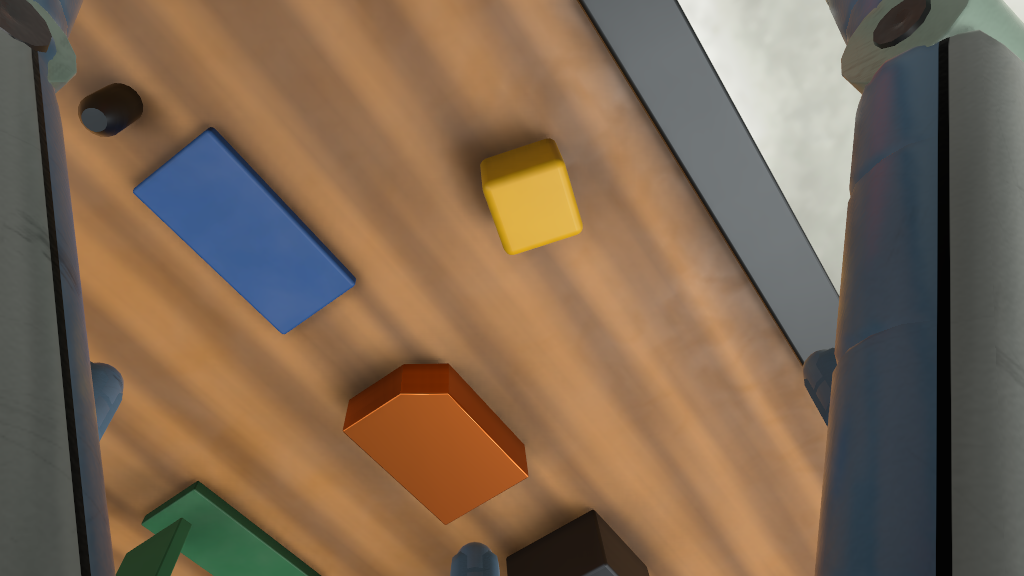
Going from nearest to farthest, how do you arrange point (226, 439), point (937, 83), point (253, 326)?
point (937, 83)
point (253, 326)
point (226, 439)

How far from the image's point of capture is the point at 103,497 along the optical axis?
4.7cm

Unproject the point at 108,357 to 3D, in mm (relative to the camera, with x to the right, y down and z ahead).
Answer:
(-215, 37, 380)

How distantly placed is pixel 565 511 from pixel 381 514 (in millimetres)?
116

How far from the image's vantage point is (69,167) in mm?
331

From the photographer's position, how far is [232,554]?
17.46 inches

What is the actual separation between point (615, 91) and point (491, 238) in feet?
0.308

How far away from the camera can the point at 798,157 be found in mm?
1263

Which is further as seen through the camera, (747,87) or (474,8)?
(747,87)

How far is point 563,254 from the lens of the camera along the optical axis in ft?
1.217

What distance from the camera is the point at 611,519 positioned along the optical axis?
46.4cm

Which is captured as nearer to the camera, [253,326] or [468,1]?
[468,1]

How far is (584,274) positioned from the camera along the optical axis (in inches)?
14.86

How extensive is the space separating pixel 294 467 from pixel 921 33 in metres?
0.417

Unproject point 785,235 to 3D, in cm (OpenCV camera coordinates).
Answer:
(13.8, -2.7, 36.2)

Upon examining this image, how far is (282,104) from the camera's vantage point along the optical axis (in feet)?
1.066

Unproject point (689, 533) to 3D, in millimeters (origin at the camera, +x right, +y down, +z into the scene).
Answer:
(118, 163, 475)

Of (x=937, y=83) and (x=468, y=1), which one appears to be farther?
(x=468, y=1)

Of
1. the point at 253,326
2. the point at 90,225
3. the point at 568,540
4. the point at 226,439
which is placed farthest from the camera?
the point at 568,540

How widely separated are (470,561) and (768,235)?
23.2cm

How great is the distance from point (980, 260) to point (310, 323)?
35.9 cm

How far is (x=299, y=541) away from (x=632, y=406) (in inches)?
8.95

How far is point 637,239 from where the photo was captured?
0.370 meters
